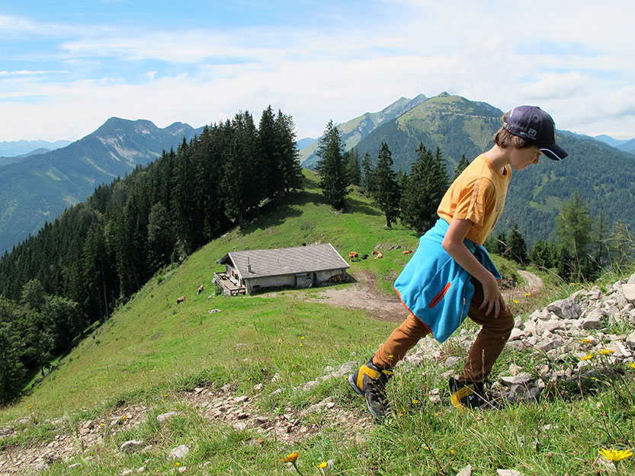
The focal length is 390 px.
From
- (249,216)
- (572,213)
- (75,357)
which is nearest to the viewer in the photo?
(572,213)

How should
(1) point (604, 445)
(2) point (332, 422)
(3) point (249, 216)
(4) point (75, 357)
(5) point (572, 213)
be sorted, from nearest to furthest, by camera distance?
1. (1) point (604, 445)
2. (2) point (332, 422)
3. (5) point (572, 213)
4. (4) point (75, 357)
5. (3) point (249, 216)

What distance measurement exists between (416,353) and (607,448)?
288 centimetres

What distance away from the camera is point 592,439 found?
8.40 feet

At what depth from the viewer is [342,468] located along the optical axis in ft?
9.64

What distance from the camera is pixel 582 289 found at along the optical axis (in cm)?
581

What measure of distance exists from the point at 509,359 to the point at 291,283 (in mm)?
31558

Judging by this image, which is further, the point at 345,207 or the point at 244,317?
the point at 345,207

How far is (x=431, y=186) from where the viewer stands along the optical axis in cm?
4638

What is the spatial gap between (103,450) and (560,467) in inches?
185

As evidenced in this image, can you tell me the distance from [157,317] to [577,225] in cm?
4013

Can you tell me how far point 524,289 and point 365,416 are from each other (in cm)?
708

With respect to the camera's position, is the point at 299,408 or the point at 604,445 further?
the point at 299,408

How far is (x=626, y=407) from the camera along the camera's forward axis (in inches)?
112

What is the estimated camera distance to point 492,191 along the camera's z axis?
3103mm

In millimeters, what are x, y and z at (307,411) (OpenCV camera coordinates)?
(-107, 1852, 4199)

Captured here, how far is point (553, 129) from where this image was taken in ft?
10.0

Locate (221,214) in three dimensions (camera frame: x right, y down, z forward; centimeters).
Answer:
(-1433, -353, 5864)

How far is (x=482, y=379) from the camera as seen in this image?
3555 millimetres

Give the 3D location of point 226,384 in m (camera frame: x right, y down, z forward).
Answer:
(-1.38, 2.24, 5.99)

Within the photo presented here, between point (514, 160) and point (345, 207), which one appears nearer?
point (514, 160)

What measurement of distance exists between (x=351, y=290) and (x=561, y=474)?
29695mm

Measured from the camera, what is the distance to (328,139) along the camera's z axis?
58414 millimetres
